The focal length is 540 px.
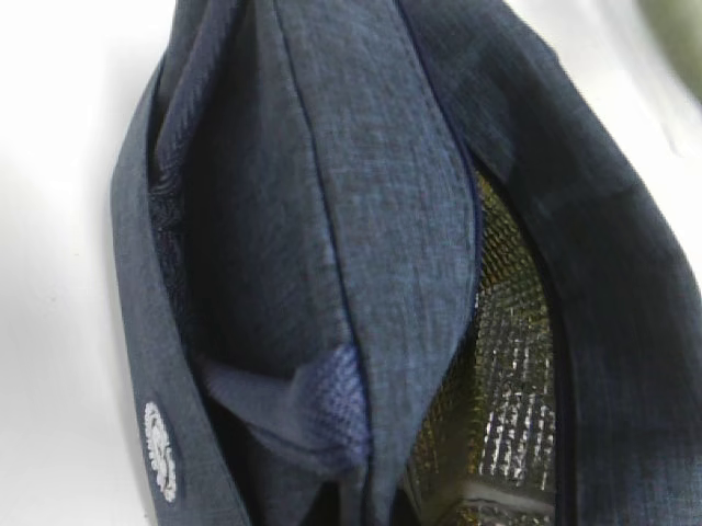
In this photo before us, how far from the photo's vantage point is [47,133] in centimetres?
29.5

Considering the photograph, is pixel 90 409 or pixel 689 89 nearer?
pixel 90 409

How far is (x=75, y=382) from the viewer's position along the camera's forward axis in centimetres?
25.5

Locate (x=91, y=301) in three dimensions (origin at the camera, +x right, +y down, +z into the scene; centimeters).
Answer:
(-12.9, 2.8, 27.0)

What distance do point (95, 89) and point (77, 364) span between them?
157mm

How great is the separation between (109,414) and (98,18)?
0.762 feet

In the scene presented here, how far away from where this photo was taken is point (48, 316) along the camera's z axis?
26.3cm

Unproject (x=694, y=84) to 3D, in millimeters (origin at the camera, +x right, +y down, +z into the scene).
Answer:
(296, -138, 469)

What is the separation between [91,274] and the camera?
27.5cm

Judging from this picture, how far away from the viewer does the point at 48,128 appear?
296 millimetres

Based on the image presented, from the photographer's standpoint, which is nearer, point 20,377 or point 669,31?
point 20,377

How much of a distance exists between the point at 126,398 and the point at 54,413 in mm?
31

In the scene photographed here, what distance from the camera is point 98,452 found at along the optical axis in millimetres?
248

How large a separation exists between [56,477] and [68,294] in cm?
8.4

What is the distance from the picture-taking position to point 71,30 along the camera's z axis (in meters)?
0.32

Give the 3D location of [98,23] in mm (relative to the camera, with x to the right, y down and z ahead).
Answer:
(-152, -134, 328)

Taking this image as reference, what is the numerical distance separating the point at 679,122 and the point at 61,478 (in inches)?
19.38

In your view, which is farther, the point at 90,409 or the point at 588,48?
the point at 588,48

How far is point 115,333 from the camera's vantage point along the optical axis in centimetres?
26.8

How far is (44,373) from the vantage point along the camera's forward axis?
253mm
